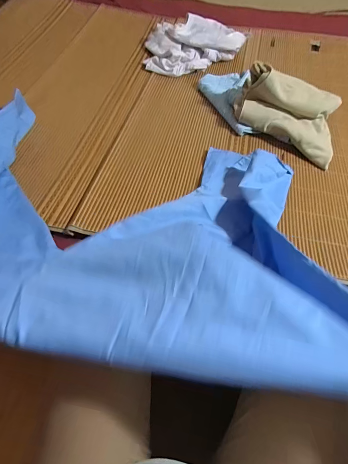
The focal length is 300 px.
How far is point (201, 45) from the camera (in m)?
0.897
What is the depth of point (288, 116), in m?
0.645
